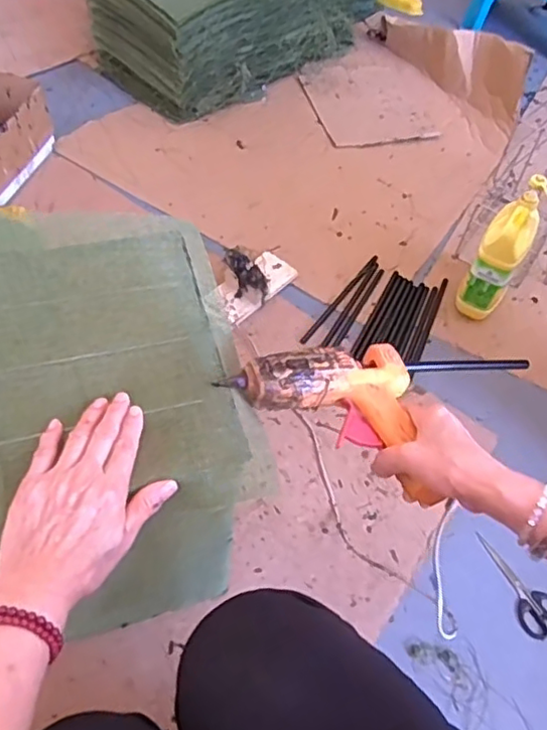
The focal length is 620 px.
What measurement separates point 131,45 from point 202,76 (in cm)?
18.4

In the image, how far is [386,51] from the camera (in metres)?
1.621

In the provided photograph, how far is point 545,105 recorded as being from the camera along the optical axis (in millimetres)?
1473

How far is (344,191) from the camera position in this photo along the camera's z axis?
1310 millimetres

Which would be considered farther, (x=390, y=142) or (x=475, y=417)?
(x=390, y=142)

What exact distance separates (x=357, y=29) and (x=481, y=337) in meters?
1.035

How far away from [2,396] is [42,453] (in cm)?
7.3

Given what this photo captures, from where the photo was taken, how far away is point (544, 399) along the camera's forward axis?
105.4 centimetres

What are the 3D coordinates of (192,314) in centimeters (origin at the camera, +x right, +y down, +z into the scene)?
(-7.5, -4.7, 57.5)

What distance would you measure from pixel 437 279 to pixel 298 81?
69.9 cm

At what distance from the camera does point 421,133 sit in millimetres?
1434

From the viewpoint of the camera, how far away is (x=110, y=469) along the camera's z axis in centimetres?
46.9

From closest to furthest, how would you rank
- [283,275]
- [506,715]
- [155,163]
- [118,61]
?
[506,715]
[283,275]
[155,163]
[118,61]

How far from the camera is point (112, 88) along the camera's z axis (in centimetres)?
145.7

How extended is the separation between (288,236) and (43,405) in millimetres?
798

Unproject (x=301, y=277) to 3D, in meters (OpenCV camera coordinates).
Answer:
(0.053, -0.165, 1.157)

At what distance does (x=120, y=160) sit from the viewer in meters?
1.303

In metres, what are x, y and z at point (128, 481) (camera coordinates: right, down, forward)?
(-0.109, 0.088, 0.474)

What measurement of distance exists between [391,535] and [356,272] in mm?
505

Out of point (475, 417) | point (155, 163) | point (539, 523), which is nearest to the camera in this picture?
point (539, 523)

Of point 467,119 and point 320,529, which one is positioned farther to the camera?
point 467,119

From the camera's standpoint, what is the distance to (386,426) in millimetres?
537

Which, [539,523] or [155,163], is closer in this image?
[539,523]
